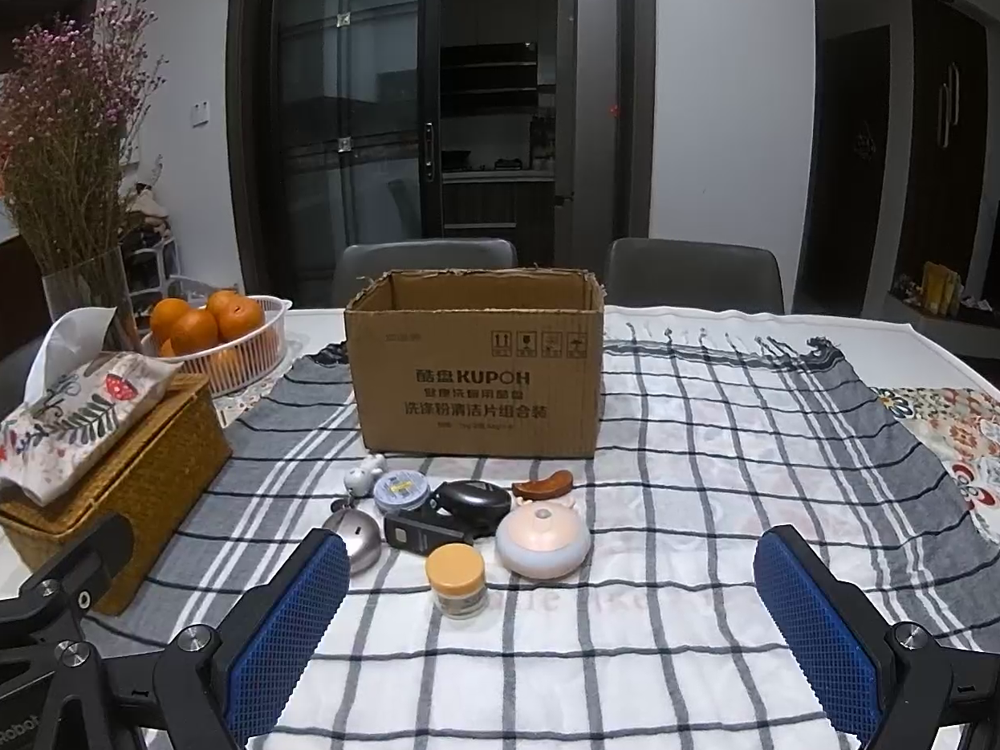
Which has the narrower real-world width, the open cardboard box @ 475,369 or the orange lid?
the orange lid
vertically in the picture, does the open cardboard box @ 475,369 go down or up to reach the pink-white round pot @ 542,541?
down
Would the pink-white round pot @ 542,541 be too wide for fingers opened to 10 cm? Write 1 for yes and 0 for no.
0
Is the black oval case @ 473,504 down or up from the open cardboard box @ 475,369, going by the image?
down
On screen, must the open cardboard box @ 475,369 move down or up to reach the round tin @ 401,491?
down
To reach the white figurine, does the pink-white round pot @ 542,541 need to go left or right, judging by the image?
left
